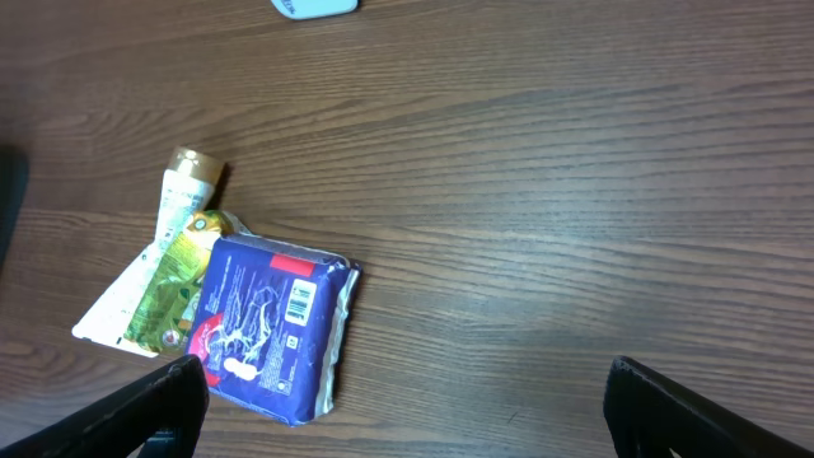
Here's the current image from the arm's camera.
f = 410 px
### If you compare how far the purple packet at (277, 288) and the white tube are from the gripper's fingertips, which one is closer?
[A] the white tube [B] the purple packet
B

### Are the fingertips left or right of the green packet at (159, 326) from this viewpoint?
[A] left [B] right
B

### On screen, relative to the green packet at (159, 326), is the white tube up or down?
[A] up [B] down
A

